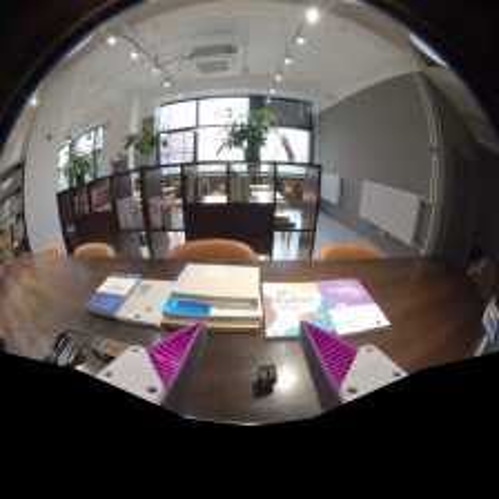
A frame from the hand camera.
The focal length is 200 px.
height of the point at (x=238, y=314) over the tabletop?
About 5.1 cm.

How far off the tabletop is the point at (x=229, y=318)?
About 4.0 cm.

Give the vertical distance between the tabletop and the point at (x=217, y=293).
About 9.0 cm.

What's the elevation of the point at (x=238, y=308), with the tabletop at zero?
About 5.5 cm.

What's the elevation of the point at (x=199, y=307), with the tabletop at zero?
About 5.4 cm.

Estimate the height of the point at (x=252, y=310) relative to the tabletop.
About 5.3 cm.

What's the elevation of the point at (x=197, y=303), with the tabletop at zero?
About 6.1 cm.

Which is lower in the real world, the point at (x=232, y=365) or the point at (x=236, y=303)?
The point at (x=232, y=365).

